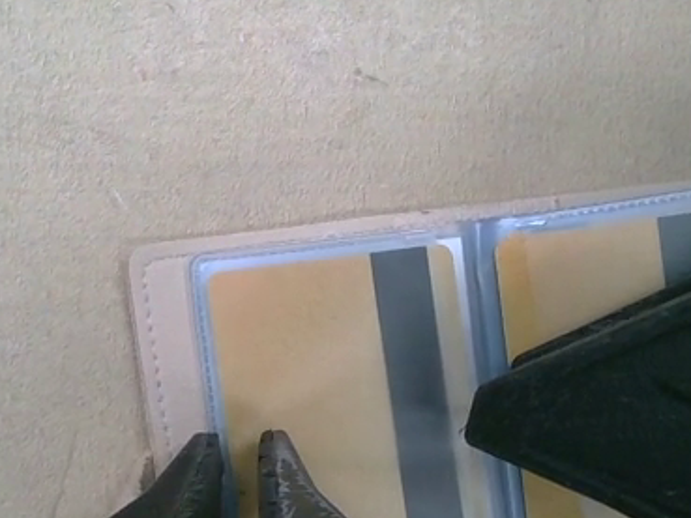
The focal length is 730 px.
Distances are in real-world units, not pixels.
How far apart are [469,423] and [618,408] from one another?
0.03m

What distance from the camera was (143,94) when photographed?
15.3 centimetres

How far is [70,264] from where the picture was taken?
0.15 meters

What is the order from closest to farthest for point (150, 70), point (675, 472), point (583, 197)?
point (675, 472) → point (150, 70) → point (583, 197)

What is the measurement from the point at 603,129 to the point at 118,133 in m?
0.12

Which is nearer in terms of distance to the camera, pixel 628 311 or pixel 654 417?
pixel 654 417

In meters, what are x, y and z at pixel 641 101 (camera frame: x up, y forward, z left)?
(0.038, 0.190, -0.072)

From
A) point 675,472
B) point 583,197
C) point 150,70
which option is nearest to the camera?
point 675,472

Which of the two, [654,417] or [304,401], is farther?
[304,401]

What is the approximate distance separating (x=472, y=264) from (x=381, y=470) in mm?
51

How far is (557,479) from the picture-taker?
0.13 meters

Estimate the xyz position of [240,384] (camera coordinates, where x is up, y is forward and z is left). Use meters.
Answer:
(-0.027, 0.153, 0.023)

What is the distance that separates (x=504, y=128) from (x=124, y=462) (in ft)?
0.38

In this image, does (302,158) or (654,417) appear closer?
(654,417)

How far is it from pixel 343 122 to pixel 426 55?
0.03 m

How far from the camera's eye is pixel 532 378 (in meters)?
0.14

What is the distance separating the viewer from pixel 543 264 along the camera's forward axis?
17.2cm

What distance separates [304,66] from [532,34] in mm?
57

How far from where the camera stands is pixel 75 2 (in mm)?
151

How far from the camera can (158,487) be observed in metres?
0.10

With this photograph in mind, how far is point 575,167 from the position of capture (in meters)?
0.18

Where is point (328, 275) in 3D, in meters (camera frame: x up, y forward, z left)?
(-0.004, 0.161, 0.004)

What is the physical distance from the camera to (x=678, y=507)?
0.401ft
